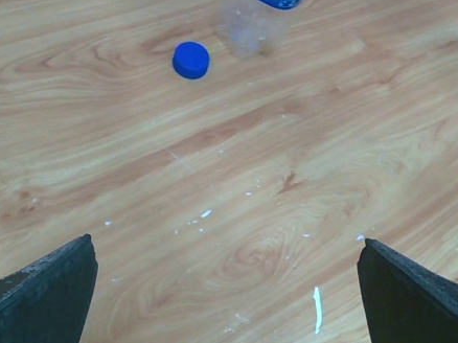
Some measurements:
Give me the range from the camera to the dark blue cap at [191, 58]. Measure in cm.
Approx. 36.9 centimetres

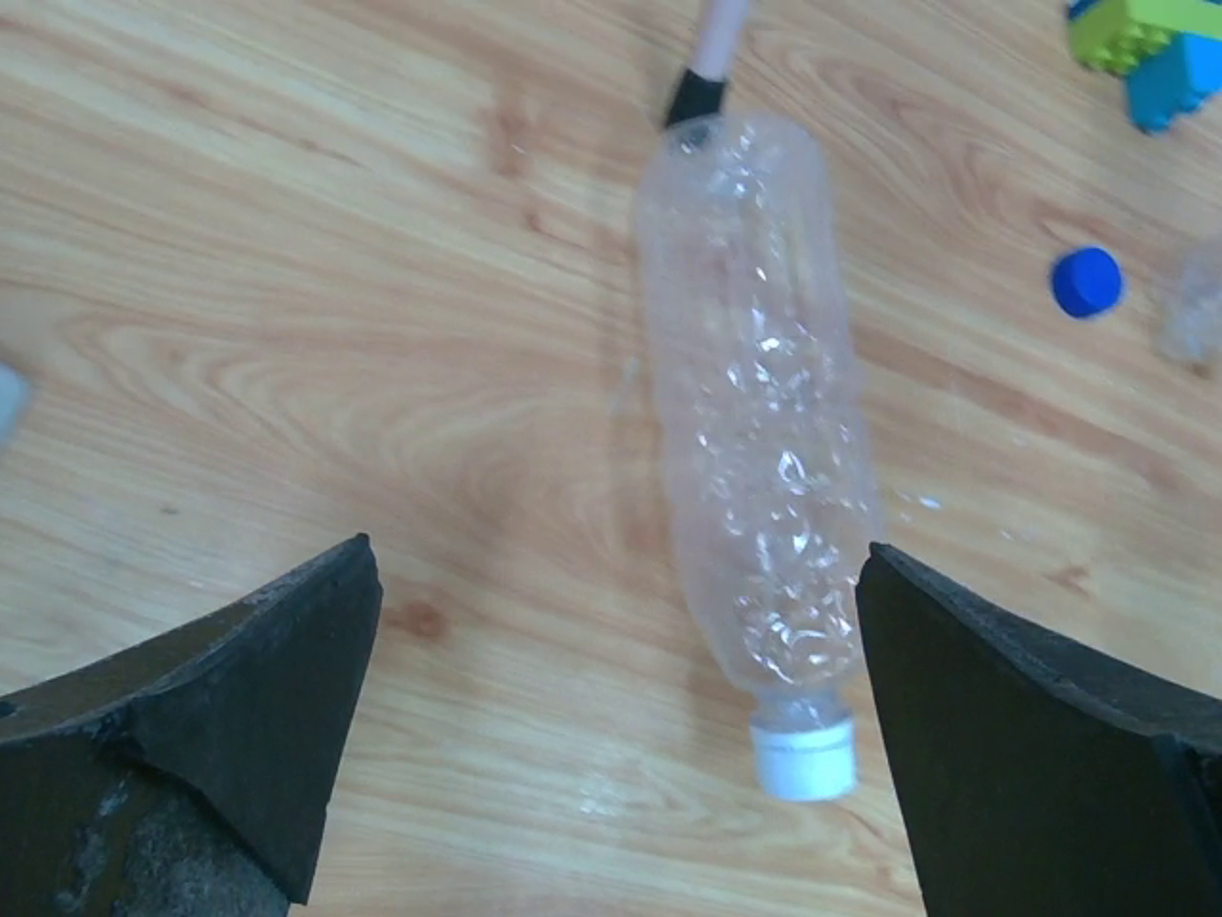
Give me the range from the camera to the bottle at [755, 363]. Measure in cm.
Approx. 26.5 centimetres

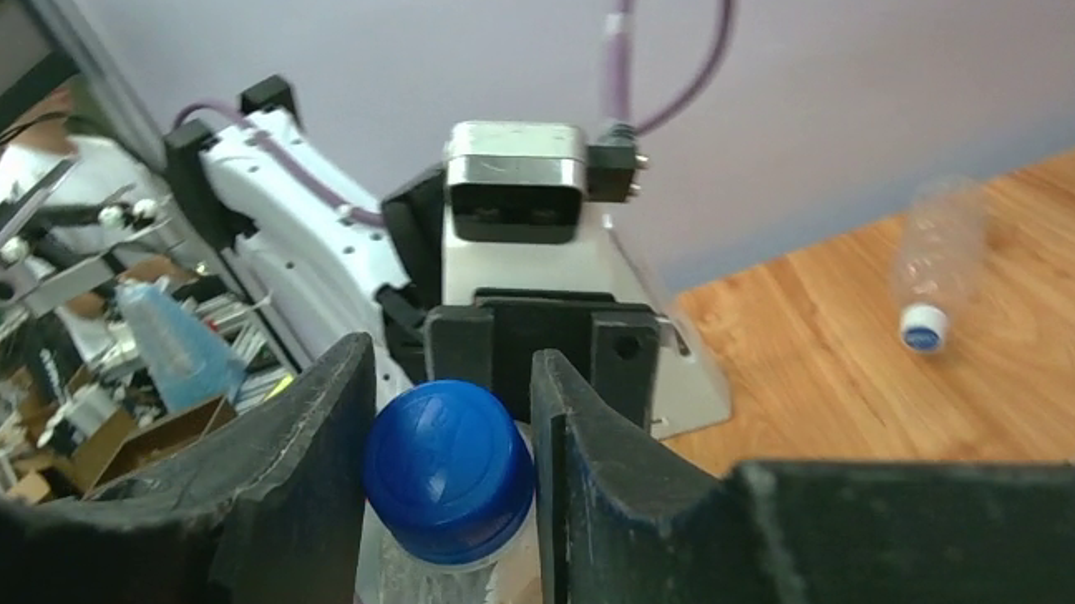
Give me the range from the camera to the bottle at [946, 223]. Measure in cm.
Approx. 62.1 centimetres

